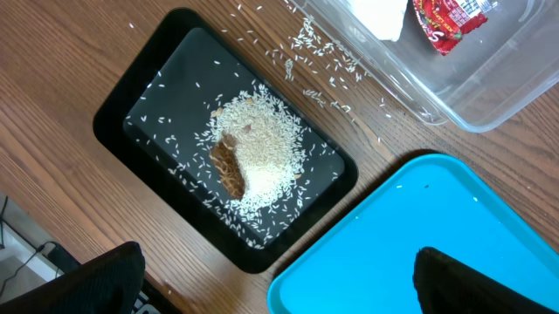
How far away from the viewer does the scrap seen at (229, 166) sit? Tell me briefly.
About 33.2 cm.
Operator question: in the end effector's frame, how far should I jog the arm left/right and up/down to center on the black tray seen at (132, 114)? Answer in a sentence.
The gripper should go 18.6 cm to the left and 3.5 cm down.
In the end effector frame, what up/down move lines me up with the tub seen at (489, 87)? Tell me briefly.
1.4 cm up in the tool frame.
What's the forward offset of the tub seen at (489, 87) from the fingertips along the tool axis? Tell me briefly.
Roughly 20.3 cm.
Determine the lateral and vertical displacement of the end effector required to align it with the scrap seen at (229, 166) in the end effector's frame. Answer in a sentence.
The sideways and vertical offset from the gripper's axis to the scrap seen at (229, 166) is 6.0 cm to the left and 8.3 cm down.
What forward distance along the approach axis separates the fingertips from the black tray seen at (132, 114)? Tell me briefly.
27.1 cm forward.
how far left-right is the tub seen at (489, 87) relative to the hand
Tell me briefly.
Close to 20.2 cm to the right.
